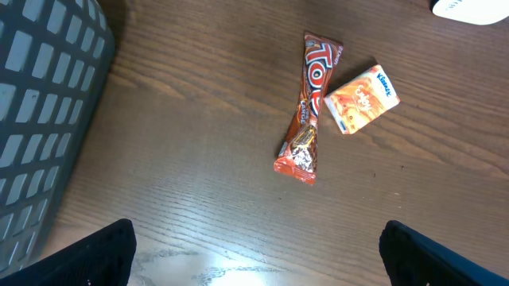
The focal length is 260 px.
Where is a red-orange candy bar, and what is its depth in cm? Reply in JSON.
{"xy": [296, 161], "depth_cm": 30.3}
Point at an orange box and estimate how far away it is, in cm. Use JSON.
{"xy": [358, 102], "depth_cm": 29.9}
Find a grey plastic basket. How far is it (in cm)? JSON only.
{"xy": [56, 32], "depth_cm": 19.8}
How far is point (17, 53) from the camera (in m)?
0.170
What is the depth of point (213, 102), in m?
0.322
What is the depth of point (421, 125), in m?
0.333
